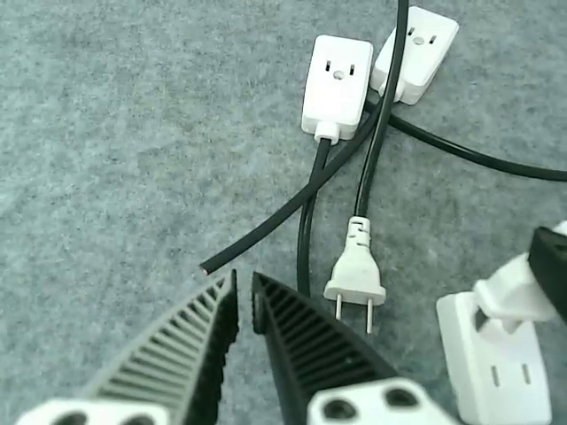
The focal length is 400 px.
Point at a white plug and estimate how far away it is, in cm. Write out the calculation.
Location: (341, 61)
Edge pixels: (305, 85), (365, 95)
Span in the image = √((365 - 305)² + (95 - 85)²) = 61 px
Physical span ≈ 2.5 cm
Distance = focal length × physical span / span in the image = 400 × 2.5 / 61 = 16.4 cm
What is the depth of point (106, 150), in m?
0.17
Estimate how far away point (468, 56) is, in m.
0.18
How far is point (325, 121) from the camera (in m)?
0.17
